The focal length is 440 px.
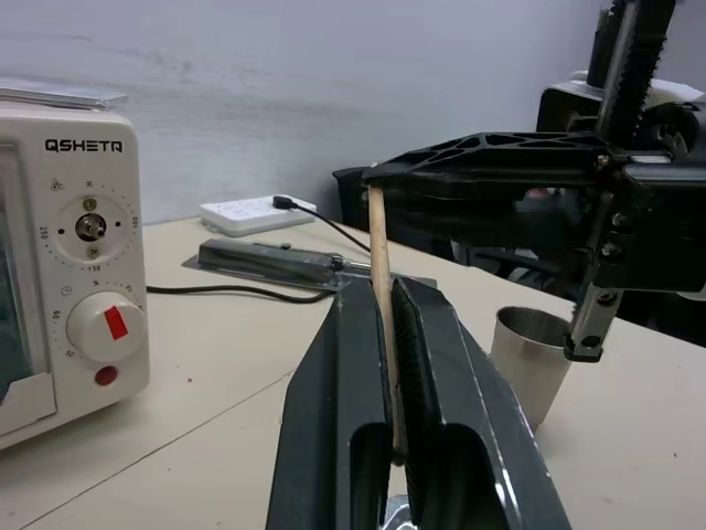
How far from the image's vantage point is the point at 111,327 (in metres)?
0.232

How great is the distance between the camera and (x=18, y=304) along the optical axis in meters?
0.204

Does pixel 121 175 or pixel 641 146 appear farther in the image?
pixel 121 175

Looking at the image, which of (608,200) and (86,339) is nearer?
(608,200)

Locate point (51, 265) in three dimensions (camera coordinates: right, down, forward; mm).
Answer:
(-143, 0, 206)

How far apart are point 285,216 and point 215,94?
0.226m

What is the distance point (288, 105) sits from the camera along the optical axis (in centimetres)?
80.0

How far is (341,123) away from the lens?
35.20 inches

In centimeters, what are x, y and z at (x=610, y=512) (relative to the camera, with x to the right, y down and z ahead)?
(17.3, 16.3, 27.9)

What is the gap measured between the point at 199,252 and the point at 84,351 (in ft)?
1.217

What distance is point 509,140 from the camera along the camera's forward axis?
145 mm

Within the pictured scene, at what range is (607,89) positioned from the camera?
0.149 metres

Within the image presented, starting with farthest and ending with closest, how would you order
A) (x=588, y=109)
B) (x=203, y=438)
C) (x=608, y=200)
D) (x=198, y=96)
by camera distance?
(x=198, y=96)
(x=203, y=438)
(x=588, y=109)
(x=608, y=200)

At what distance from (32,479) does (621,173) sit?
1.044 feet

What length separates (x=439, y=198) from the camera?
0.466ft

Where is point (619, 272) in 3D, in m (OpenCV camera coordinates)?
(0.086, 0.002, 0.135)

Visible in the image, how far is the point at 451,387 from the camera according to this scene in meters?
0.063

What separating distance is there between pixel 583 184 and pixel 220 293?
415 millimetres

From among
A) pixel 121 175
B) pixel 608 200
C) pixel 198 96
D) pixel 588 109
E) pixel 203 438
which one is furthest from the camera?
pixel 198 96

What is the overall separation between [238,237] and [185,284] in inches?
8.04

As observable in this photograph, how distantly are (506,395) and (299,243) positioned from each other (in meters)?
0.625

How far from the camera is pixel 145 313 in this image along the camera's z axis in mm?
249

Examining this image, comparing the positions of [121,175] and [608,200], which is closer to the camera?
[608,200]
